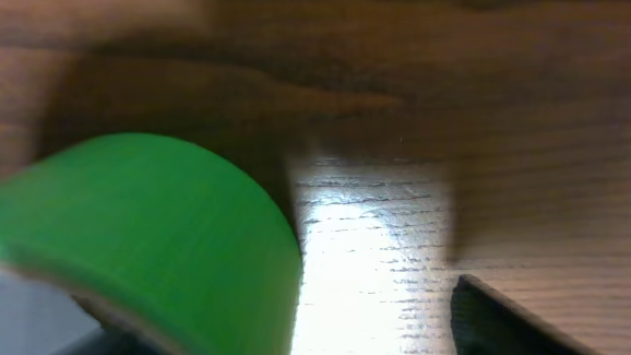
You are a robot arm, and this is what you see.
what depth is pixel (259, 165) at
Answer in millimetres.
95 millimetres
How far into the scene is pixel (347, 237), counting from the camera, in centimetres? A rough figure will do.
10 centimetres
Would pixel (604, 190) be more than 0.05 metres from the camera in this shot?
yes
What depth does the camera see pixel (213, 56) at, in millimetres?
85 millimetres
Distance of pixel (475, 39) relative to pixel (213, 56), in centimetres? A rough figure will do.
6 centimetres
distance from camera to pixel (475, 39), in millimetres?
78 millimetres
